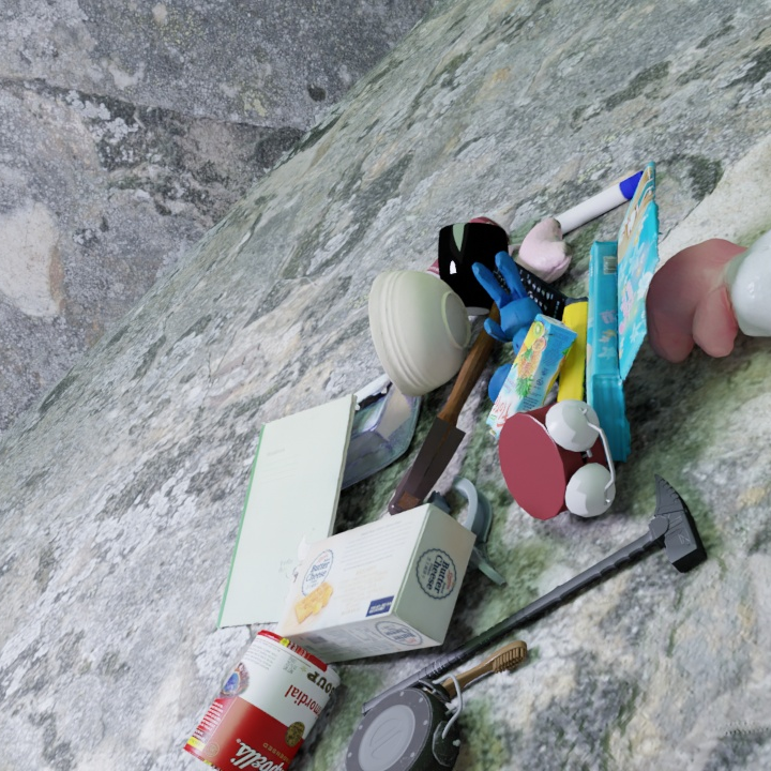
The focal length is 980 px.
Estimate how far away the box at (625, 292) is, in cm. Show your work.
Edges: (637, 186), (625, 461)
Real size ≈ 24.3 cm
Size in pixels = √((637 − 625)² + (461 − 186)²) = 275 px
Depth = focal length × real size ÷ size in pixels = 980 × 24.3 ÷ 275 = 86.6 cm
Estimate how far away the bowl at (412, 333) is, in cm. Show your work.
Edges: (417, 270), (417, 396)
Real size ≈ 14.4 cm
Size in pixels = 396 − 270 = 126 px
Depth = focal length × real size ÷ size in pixels = 980 × 14.4 ÷ 126 = 112.0 cm
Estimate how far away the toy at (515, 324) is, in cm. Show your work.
Edges: (496, 253), (496, 399)
Real size ≈ 15.3 cm
Size in pixels = 399 − 253 = 146 px
Depth = focal length × real size ÷ size in pixels = 980 × 15.3 ÷ 146 = 102.7 cm
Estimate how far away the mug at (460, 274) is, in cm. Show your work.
Edges: (474, 221), (474, 315)
Real size ≈ 11.6 cm
Size in pixels = 315 − 221 = 94 px
Depth = focal length × real size ÷ size in pixels = 980 × 11.6 ÷ 94 = 120.9 cm
